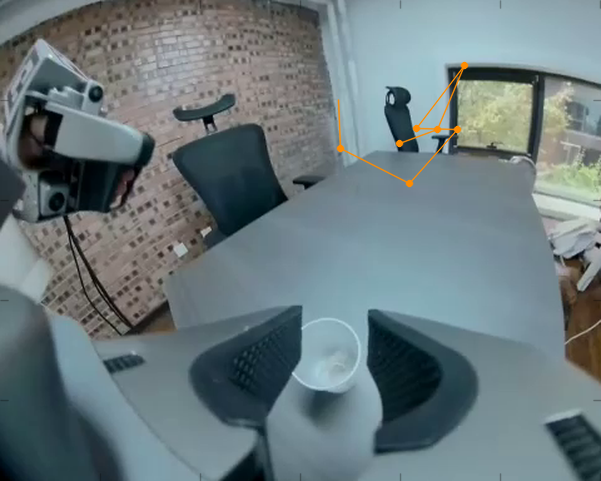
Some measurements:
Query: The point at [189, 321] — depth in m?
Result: About 0.375 metres from the camera.
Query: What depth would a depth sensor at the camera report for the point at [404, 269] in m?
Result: Maybe 0.322 metres.
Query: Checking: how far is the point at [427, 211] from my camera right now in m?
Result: 0.431 metres.
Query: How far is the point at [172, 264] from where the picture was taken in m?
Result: About 1.461 metres.
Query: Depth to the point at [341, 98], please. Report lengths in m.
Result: That's 1.608 metres.
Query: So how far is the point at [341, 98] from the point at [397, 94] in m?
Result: Roughly 0.806 metres.
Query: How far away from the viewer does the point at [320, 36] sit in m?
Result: The camera is 1.402 metres from the point at [320, 36].
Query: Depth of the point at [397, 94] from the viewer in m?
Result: I'd say 0.995 metres.
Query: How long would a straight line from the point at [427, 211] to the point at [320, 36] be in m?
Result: Looks like 2.414 metres.
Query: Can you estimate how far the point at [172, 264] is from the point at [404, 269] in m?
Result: roughly 1.694 metres
